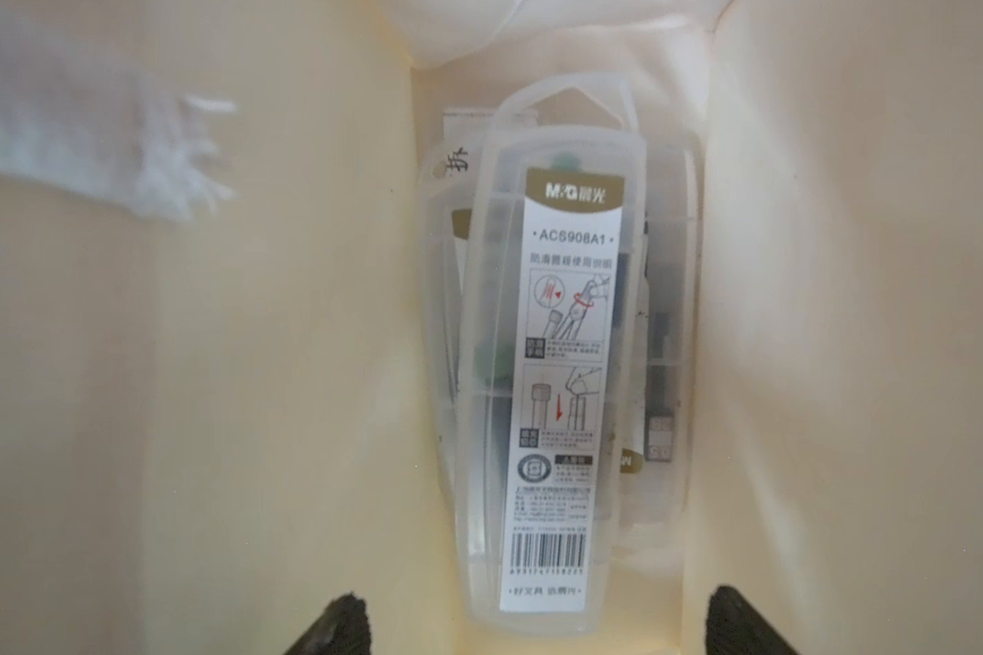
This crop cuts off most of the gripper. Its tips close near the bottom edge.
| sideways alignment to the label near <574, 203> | right by 1cm |
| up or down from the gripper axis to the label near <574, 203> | up |
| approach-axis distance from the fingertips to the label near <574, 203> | 9cm |
